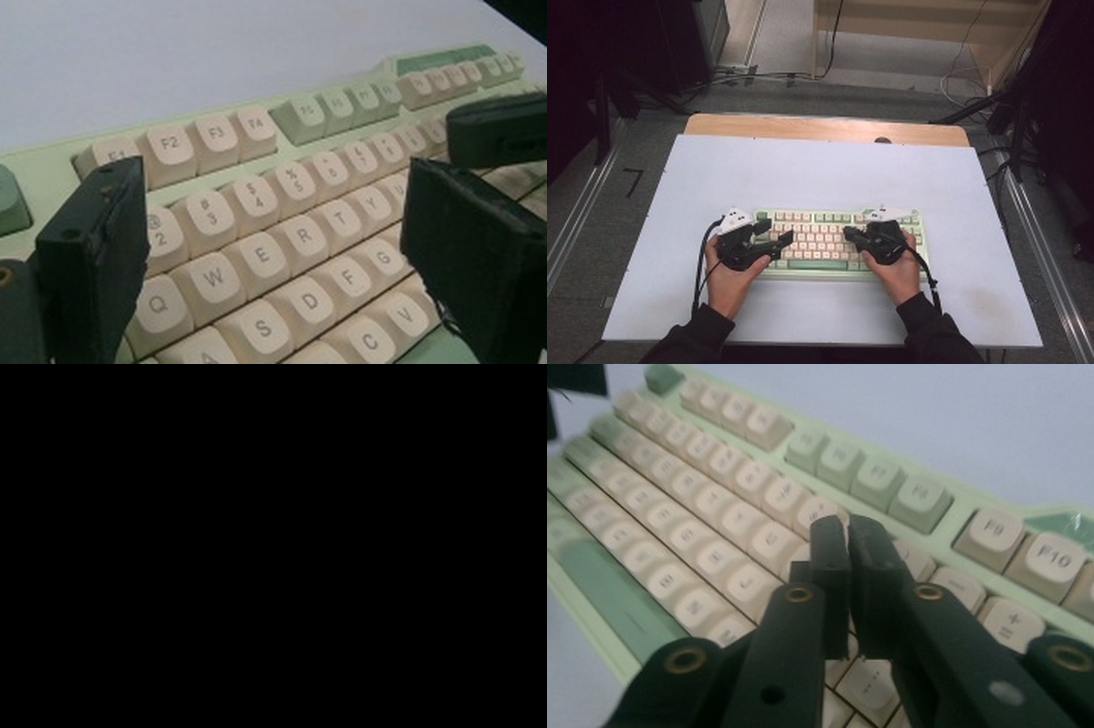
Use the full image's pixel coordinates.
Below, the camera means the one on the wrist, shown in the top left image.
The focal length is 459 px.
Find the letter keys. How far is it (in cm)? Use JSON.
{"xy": [258, 255], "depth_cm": 14.0}
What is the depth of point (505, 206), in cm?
7.6
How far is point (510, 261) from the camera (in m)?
0.070
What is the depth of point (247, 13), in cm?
30.9
